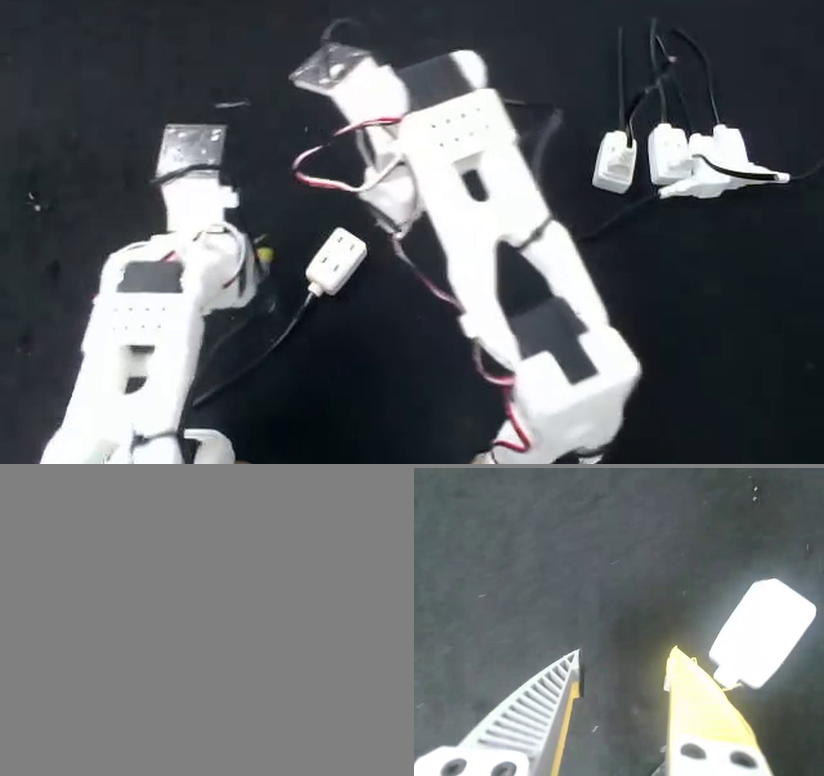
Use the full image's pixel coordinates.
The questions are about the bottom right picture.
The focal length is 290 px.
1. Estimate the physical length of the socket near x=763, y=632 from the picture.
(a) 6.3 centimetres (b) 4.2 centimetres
(a)
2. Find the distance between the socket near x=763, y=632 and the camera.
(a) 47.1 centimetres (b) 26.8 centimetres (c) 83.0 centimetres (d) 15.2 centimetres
(d)
